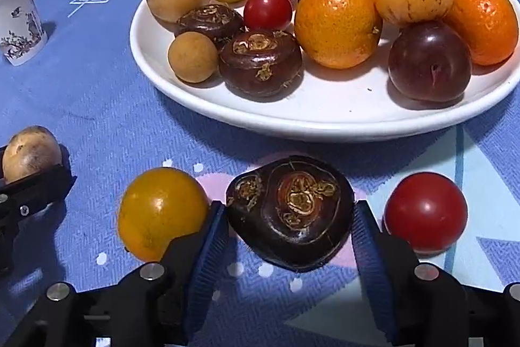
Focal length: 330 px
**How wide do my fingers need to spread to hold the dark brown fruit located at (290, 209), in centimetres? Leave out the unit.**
4

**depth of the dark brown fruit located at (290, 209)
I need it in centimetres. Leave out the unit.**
11

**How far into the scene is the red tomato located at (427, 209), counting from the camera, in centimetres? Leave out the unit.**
10

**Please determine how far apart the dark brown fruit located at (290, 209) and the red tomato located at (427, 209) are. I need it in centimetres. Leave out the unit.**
5

